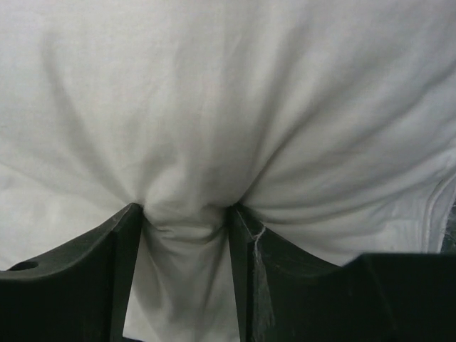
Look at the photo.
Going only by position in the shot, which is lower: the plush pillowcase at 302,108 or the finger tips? The finger tips are lower in the shot.
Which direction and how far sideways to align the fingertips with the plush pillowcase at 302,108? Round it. About 0.04 m to the right, I think.
